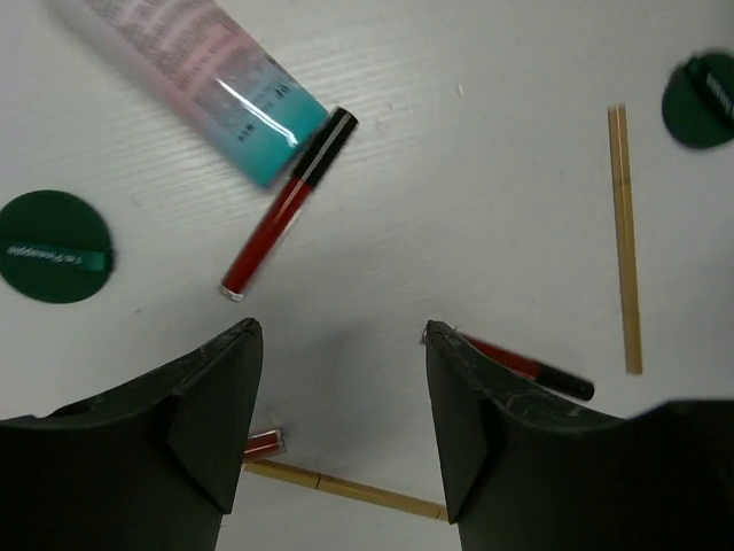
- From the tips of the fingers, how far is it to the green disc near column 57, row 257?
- 5.6 inches
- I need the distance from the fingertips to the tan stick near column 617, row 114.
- 7.9 inches
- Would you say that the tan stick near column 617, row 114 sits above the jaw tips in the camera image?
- yes
